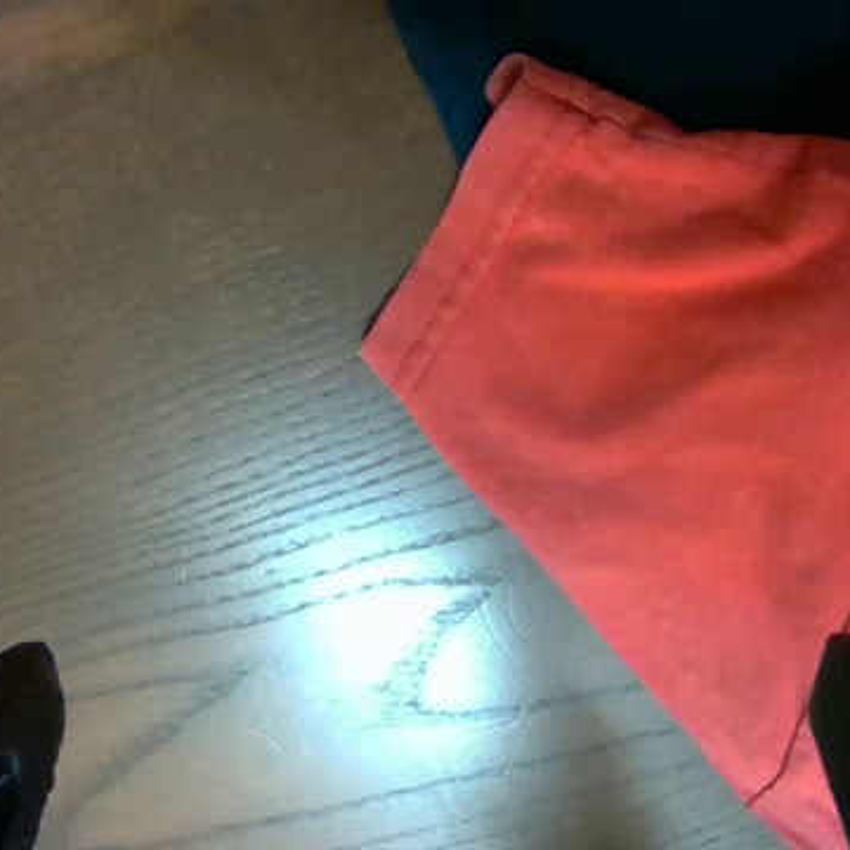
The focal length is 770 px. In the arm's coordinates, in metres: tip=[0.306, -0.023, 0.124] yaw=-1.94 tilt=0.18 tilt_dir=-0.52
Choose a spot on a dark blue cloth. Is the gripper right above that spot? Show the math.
Dark blue cloth: pixel (775, 67)
Going straight down, the gripper lands at: (420, 429)
Offset right in the image: about 0.090 m
Offset up in the image: about 0.097 m
Image right, in the arm's axes = (cos(yaw), sin(yaw)) = (cos(-1.94), sin(-1.94)) = (-0.361, -0.933)
Image up, in the arm's axes = (-sin(yaw), cos(yaw)) = (0.933, -0.361)
Move = offset right * image right + offset up * image up = 0.090 * (-0.361, -0.933) + 0.097 * (0.933, -0.361) = (0.058, -0.119) m
New position = tip + move = (0.306, -0.023) + (0.058, -0.119) = (0.364, -0.142) m
Distance to move = sqrt(0.058^2 + (-0.119)^2) = 0.132 m
Lined up (within 0.02 m)? 0.132 >= 0.02, so no
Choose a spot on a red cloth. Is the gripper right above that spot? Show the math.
Red cloth: pixel (749, 345)
Going straight down, the gripper lands at: (420, 429)
Offset right in the image: about 0.080 m
Offset up in the image: about 0.030 m
Image right, in the arm's axes = (cos(yaw), sin(yaw)) = (cos(-1.94), sin(-1.94)) = (-0.361, -0.933)
Image up, in the arm's axes = (-sin(yaw), cos(yaw)) = (0.933, -0.361)
Move = offset right * image right + offset up * image up = 0.080 * (-0.361, -0.933) + 0.030 * (0.933, -0.361) = (-0.001, -0.085) m
New position = tip + move = (0.306, -0.023) + (-0.001, -0.085) = (0.305, -0.108) m
Distance to move = sqrt((-0.001)^2 + (-0.085)^2) = 0.085 m
Lined up (within 0.02 m)? 0.085 >= 0.02, so no
